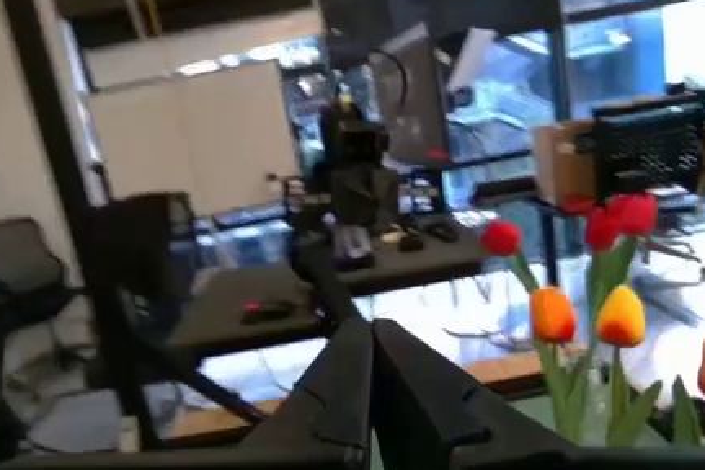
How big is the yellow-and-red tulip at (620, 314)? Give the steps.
Actual size ≈ 4.7 cm
Endpoints: (620, 284), (620, 346)
Size in pixels = 346 − 284 = 62 px
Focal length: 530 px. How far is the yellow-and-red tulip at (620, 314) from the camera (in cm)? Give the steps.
Depth = focal length × actual size / size in pixels = 530 × 4.7 / 62 = 40.2 cm
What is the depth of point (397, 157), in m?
1.412
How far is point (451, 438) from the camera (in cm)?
6.2
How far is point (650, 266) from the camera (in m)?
3.418
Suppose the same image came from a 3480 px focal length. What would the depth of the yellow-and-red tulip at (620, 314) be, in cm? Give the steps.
Depth = focal length × actual size / size in pixels = 3480 × 4.7 / 62 = 263.8 cm
